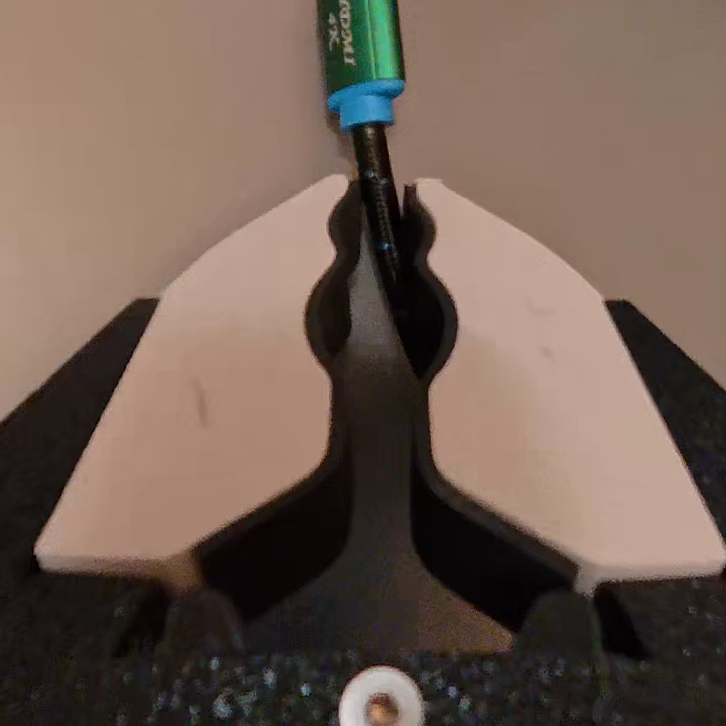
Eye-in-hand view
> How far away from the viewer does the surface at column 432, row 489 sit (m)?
approx. 0.073 m
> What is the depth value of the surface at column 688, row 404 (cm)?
approx. 8.0 cm
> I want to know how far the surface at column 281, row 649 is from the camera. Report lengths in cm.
approx. 14.4 cm
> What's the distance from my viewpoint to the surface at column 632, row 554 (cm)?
approx. 6.7 cm
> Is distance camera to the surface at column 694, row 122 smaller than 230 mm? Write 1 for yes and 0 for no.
1
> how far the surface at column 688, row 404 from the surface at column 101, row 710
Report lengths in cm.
approx. 6.4 cm
